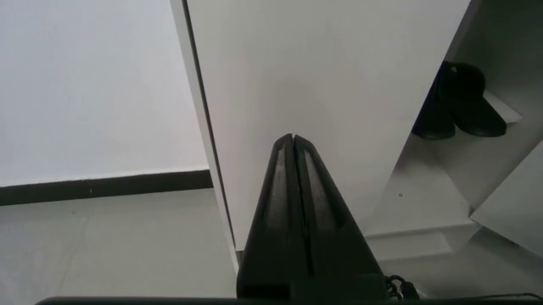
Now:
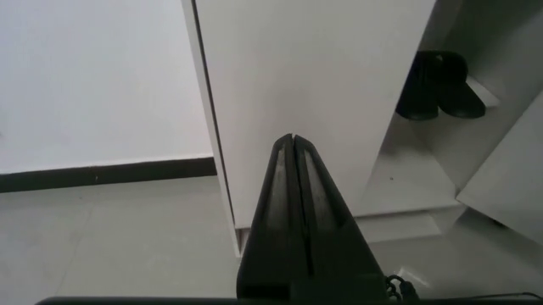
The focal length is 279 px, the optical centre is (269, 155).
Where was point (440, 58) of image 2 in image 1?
[455, 70]
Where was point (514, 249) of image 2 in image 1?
[530, 269]
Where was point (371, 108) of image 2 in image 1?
[385, 131]
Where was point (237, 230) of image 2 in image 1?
[237, 251]
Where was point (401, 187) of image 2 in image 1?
[411, 205]
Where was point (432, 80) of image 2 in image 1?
[447, 95]
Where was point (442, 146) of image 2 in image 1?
[454, 160]
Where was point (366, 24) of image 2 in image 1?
[383, 42]
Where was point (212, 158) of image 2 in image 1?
[208, 170]
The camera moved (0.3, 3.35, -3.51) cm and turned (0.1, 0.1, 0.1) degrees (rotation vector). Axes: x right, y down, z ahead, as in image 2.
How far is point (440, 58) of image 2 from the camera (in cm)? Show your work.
Match in image 1: (455, 70)
Lens distortion: small
Without the rotation = (455, 70) rotated by (-0.1, -0.1, -0.1) degrees = (454, 70)
Shift in x = 454 − 440 = 14 px
Pixels from centre = 454 − 269 = 185 px
Depth = (focal length × move right − pixels from centre × move ahead) / shift = (279 × 0.3 − 185 × (-3.51)) / 14 = (83.7 − (-649.35)) / 14 = 733.05 / 14 = 52.4 cm
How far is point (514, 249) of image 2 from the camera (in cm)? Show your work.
Match in image 1: (530, 269)
Lens distortion: small
Without the rotation = (530, 269) rotated by (-0.1, -0.1, -0.1) degrees = (529, 269)
Shift in y = 269 − 249 = 20 px
Pixels from centre = 269 − 155 = 114 px
Depth = (focal length × move down − pixels from centre × move ahead) / shift = (279 × 3.35 − 114 × (-3.51)) / 20 = (934.65 − (-400.14)) / 20 = 1334.79 / 20 = 66.7 cm
